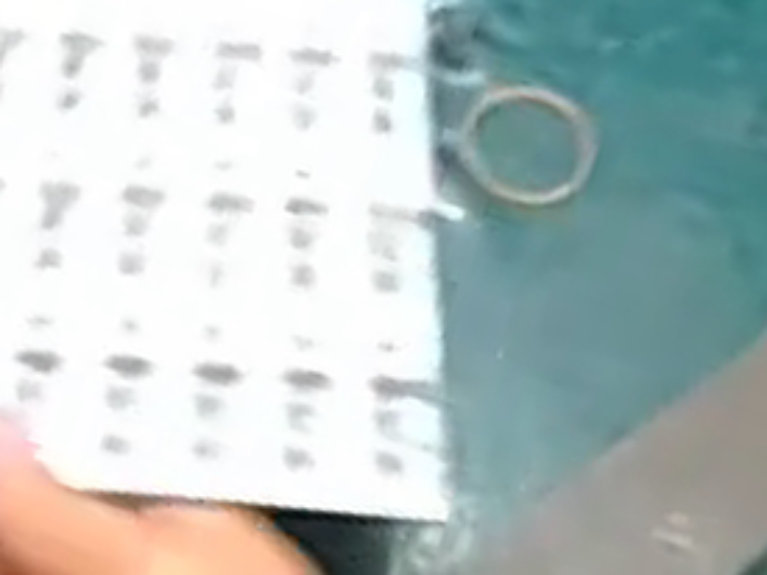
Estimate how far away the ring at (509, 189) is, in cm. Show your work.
Edges: (450, 144), (599, 144)
Real size ≈ 3.5 cm
Size in the image = 599 - 450 = 149 px
Focal length ≈ 2190 px
Depth = focal length * real size / size in the image = 2190 * 3.5 / 149 = 51.4 cm
